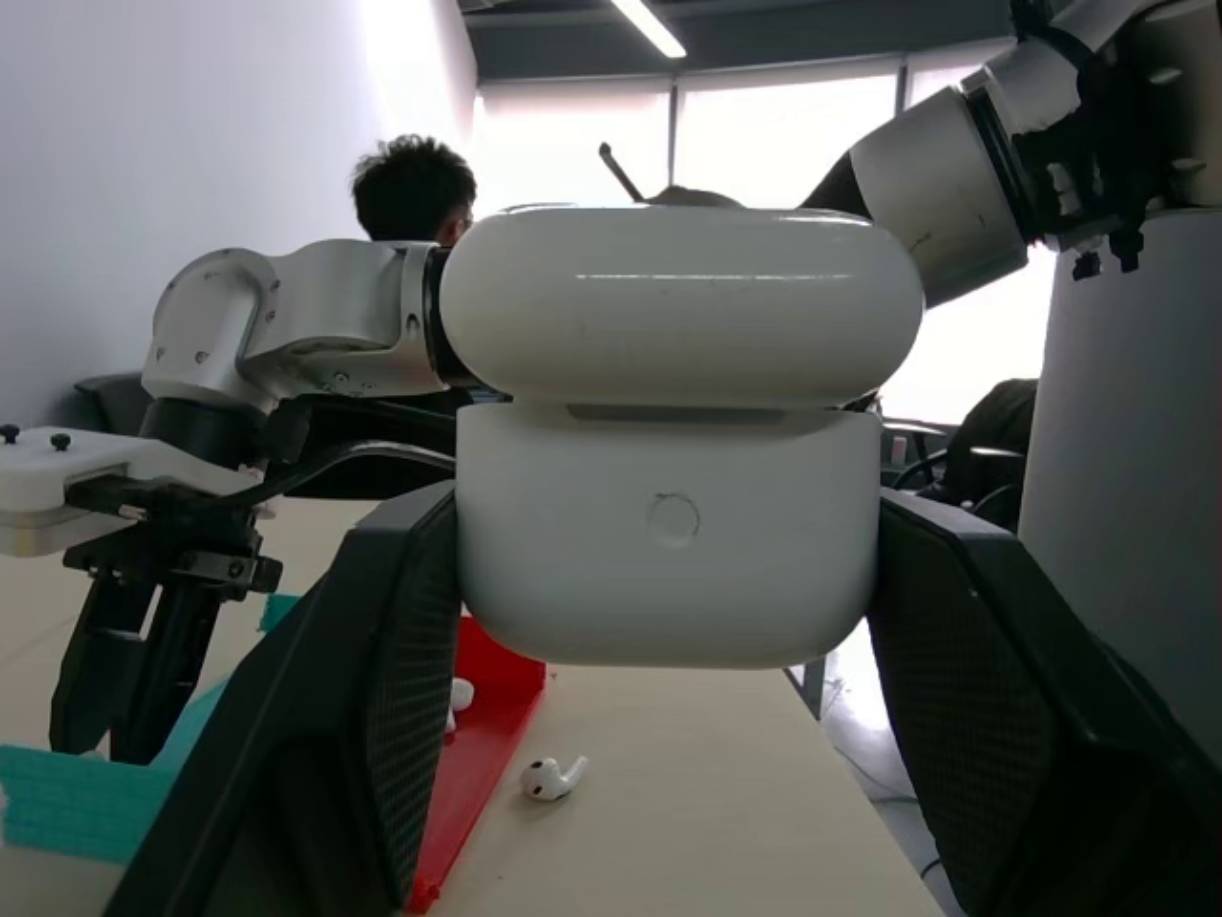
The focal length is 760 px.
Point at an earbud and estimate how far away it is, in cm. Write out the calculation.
Position in the image: (545, 784)
Opposite edges: (521, 781), (579, 778)
Apparent size = √((579 - 521)² + (781 - 778)²) = 58 px
Physical size ≈ 2.6 cm
Depth = focal length × physical size / apparent size = 760 × 2.6 / 58 = 34.1 cm
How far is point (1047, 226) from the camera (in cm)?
26.0
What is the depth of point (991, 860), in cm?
6.5
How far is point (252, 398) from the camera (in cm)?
30.6
